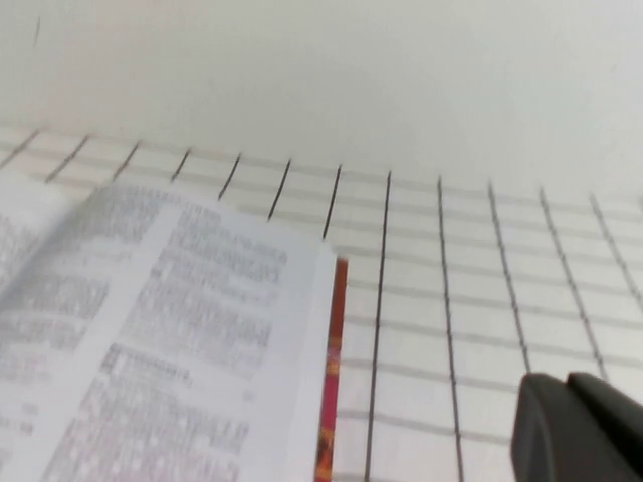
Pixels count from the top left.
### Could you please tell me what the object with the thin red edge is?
An open book

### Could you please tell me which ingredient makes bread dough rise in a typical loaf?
Yeast

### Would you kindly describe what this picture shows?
An open book with printed pages lies on a white surface marked with dark grid lines, in front of a plain pale wall, with a dark object at the lower right edge.

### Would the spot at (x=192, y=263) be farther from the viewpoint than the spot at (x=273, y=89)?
no

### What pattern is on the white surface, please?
A grid of dark lines

